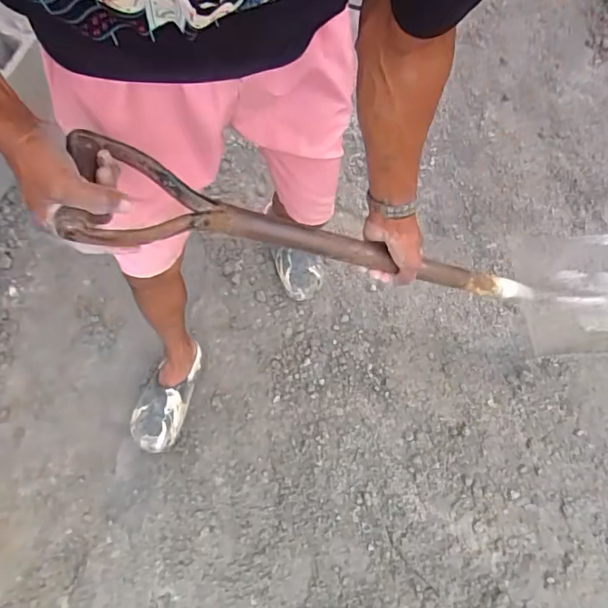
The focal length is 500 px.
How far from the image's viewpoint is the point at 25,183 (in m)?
0.46

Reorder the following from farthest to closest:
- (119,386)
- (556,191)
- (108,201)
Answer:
(556,191) > (119,386) > (108,201)

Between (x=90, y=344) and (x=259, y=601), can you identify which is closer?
(x=259, y=601)

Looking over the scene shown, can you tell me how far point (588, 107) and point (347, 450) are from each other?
1226 mm

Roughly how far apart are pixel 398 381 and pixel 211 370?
468mm

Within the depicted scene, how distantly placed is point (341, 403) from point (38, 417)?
0.74m

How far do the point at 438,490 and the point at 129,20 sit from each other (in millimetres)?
1130

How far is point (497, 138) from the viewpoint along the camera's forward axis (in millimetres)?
1419

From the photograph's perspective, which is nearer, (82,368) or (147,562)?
(147,562)

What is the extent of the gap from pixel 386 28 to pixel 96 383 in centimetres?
111.9

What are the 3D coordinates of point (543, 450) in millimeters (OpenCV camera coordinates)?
(589, 360, 1212)

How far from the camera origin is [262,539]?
113.6cm

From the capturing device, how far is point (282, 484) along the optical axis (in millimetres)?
1169

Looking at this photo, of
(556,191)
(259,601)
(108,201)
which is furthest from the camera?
(556,191)

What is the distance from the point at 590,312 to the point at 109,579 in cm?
116.0

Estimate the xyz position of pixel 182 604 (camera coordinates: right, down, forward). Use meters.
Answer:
(-0.270, 0.669, 1.123)

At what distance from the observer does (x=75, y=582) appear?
113.3 cm

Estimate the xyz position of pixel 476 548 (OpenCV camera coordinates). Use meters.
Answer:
(0.404, 0.573, 1.164)

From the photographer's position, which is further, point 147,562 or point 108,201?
point 147,562

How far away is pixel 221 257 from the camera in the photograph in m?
1.33

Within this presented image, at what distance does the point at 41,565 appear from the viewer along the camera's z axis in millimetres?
1149

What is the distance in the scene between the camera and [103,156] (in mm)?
501

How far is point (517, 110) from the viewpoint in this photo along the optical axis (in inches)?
56.69
